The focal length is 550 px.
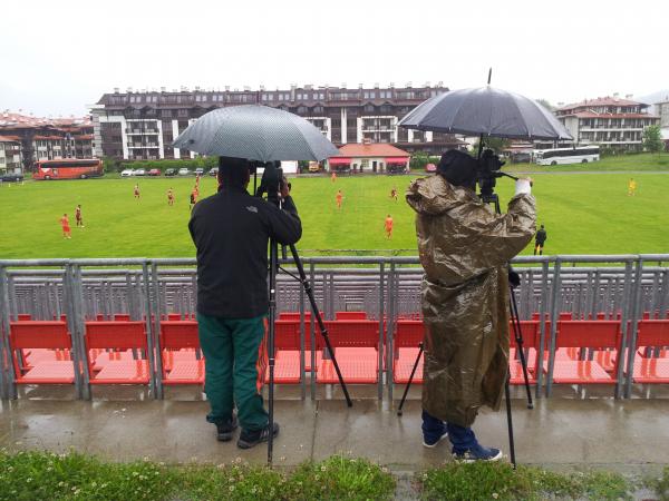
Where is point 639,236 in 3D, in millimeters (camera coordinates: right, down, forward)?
(13903, -635, 25172)

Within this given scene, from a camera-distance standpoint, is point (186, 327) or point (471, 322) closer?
point (471, 322)

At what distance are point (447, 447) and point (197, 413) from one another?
7.10ft

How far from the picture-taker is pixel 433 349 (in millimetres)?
4035

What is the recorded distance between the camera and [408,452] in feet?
13.8

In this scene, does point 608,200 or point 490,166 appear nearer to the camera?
point 490,166

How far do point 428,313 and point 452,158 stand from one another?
1.11 metres

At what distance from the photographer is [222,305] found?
4.01m

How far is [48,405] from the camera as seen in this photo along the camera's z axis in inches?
198

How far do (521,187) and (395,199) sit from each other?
125 feet

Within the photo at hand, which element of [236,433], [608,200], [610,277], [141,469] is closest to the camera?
[141,469]

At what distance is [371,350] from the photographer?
19.2 feet

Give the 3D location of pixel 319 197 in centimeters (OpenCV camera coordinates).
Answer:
(-121, -427, 4456)

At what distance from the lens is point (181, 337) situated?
5195mm

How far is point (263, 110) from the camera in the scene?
4.12 metres

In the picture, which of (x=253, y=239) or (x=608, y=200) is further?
(x=608, y=200)

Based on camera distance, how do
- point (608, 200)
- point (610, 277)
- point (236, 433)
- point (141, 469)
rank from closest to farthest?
point (141, 469), point (236, 433), point (610, 277), point (608, 200)

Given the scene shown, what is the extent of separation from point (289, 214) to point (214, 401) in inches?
61.6

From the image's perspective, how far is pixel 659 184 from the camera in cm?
5188

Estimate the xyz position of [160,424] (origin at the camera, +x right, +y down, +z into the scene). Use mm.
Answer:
(-1475, 1475, 4668)

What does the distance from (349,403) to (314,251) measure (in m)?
16.9

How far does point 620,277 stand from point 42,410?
6836 millimetres

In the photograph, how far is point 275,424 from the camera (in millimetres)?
4547
